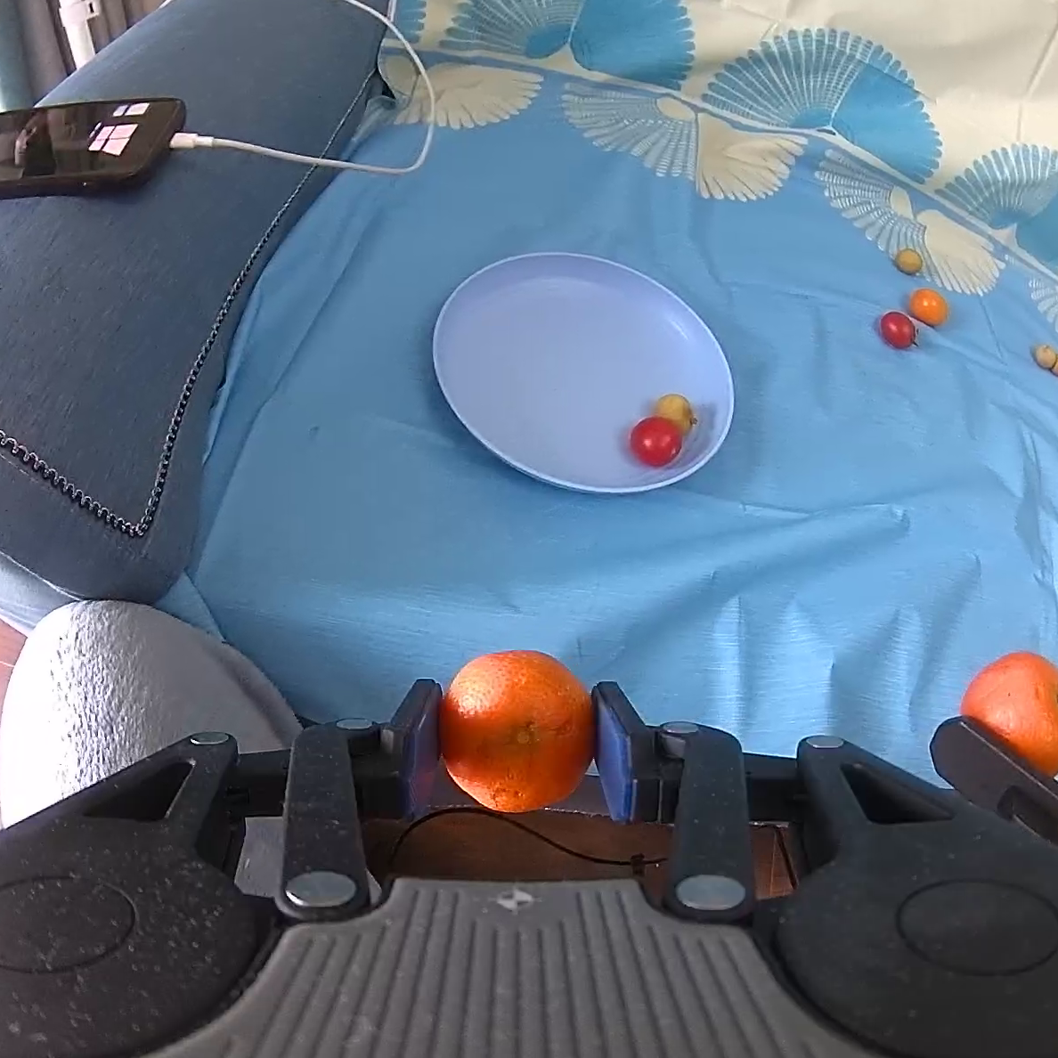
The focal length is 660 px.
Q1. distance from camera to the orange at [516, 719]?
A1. around 13.5 cm

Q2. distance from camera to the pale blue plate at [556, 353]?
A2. around 42.2 cm

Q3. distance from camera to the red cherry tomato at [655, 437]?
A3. around 38.5 cm

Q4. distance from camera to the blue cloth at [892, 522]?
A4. around 39.3 cm

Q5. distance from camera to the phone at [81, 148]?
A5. around 24.0 cm

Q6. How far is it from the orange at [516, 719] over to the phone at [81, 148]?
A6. around 34.3 cm

